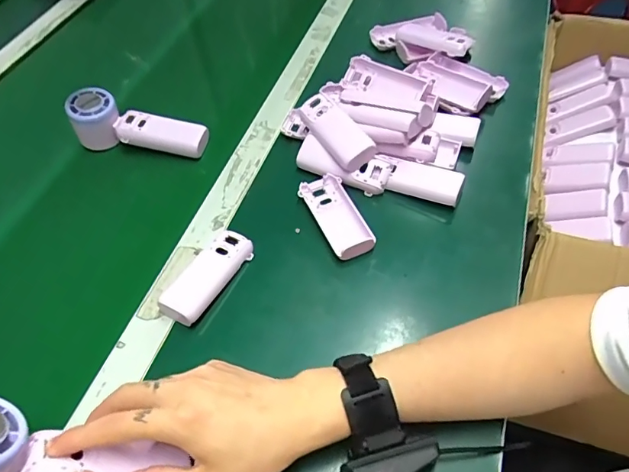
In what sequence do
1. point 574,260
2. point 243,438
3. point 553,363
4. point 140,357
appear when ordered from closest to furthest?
point 243,438 → point 553,363 → point 140,357 → point 574,260

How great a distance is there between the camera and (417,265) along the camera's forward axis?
47.0cm

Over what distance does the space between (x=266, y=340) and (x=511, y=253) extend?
0.846ft

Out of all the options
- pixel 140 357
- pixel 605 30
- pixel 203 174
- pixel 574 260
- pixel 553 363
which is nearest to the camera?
pixel 553 363

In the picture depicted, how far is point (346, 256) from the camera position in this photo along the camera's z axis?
18.28 inches

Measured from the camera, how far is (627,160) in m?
0.592

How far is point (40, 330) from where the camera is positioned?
0.587 metres

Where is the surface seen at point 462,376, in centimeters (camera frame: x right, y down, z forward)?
(10.7, 10.1, 34.0)

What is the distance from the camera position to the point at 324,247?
1.586ft

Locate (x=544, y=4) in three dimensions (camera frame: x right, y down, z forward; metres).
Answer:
(0.383, -0.384, 0.783)

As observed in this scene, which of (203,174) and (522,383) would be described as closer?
(522,383)

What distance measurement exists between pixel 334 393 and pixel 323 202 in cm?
23.5

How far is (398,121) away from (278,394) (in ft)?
1.047

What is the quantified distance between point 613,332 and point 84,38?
29.12 inches

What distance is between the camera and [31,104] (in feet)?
1.935

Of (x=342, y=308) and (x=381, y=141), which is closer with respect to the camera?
(x=342, y=308)

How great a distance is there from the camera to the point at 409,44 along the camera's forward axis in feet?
2.110

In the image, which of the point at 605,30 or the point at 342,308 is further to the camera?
the point at 605,30

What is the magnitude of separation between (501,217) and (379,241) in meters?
0.135

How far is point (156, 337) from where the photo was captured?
434mm

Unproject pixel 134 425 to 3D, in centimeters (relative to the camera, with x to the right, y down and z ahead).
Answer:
(-11.2, 11.9, 29.4)

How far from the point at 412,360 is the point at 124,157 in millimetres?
422

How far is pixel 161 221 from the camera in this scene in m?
0.600
